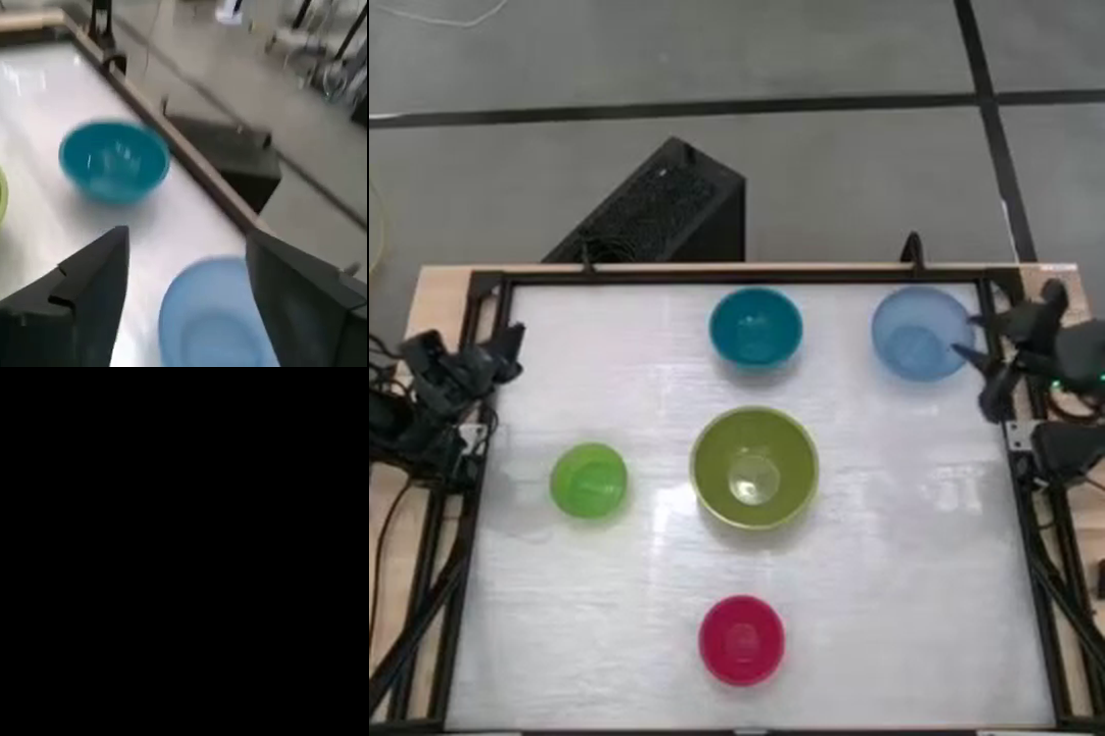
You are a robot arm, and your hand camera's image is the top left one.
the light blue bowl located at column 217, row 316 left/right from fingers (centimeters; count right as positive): 6.2
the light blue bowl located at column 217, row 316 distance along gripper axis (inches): 8.6
